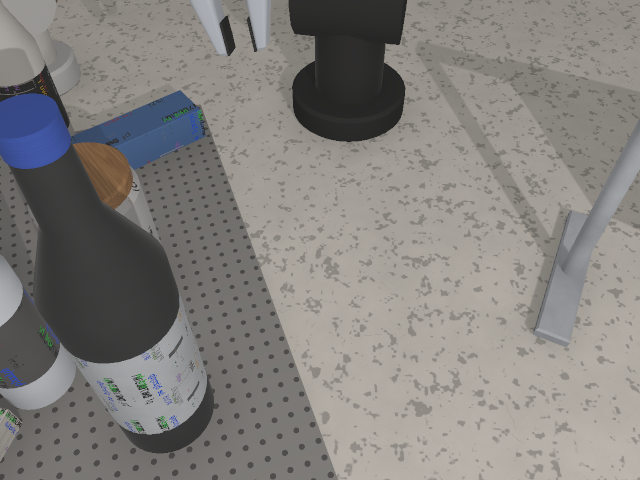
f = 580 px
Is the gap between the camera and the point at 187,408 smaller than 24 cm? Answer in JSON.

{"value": false}

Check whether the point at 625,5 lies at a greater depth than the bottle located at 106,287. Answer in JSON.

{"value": true}

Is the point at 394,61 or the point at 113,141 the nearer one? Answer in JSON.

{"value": "point at 113,141"}

